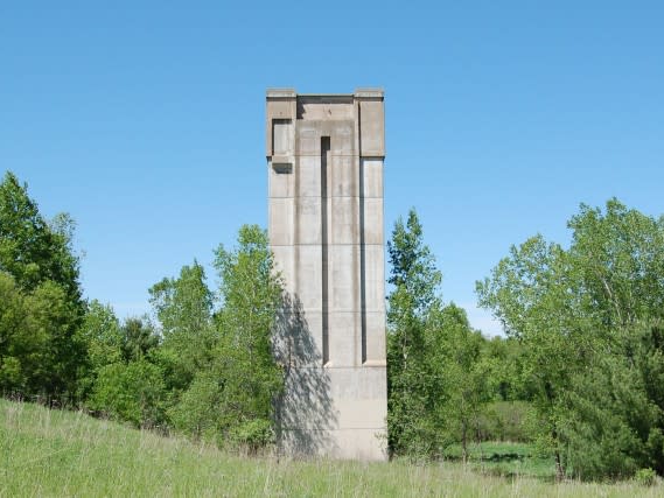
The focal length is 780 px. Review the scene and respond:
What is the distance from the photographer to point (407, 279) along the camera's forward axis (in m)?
30.2

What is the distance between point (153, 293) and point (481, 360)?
947 inches

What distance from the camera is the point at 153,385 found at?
4098 centimetres

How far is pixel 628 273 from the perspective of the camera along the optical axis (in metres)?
35.3

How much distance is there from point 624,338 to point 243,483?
17.2 meters

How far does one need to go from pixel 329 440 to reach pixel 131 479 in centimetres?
1670

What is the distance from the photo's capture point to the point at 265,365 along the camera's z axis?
26252mm

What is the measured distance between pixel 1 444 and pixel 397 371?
18670mm

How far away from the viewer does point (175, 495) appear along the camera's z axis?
9.40 meters

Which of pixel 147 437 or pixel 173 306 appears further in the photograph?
pixel 173 306

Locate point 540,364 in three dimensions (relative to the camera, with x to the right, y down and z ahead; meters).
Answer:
(9.09, 5.03, 34.28)

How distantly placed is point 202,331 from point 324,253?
507 inches

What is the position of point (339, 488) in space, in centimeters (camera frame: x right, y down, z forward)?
(10, 334, 1091)

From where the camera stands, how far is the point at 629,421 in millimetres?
22736

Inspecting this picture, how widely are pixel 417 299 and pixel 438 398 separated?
3768 mm

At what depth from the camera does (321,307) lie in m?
26.5

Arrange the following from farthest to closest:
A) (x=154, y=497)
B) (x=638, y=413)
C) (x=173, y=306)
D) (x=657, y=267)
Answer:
(x=173, y=306) → (x=657, y=267) → (x=638, y=413) → (x=154, y=497)

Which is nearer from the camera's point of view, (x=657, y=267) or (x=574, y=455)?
(x=574, y=455)

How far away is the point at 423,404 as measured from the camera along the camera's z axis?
2705 centimetres

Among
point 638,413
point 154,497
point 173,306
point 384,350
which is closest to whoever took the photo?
point 154,497

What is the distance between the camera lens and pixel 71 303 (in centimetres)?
4026

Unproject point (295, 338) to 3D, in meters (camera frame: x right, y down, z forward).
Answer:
(-1.23, 3.04, 26.46)
